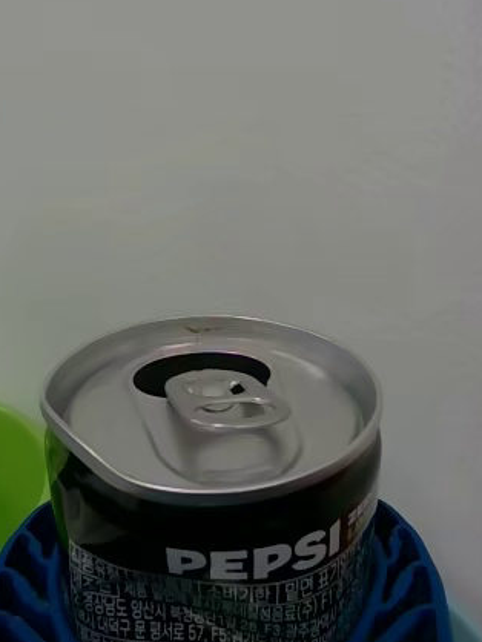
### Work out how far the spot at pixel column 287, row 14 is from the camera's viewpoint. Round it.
The depth is 8 inches.

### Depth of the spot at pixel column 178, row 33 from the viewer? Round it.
The depth is 8 inches.

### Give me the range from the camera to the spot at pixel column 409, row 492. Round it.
The camera is 9 inches from the spot at pixel column 409, row 492.

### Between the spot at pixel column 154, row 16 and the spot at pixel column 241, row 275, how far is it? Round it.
About 4 inches.

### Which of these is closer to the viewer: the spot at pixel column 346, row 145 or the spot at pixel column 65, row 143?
Closer: the spot at pixel column 346, row 145

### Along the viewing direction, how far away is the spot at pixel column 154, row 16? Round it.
That's 8 inches.

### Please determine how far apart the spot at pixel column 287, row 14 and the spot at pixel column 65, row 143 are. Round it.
Roughly 4 inches.

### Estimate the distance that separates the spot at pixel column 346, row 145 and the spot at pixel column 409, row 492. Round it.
About 5 inches.

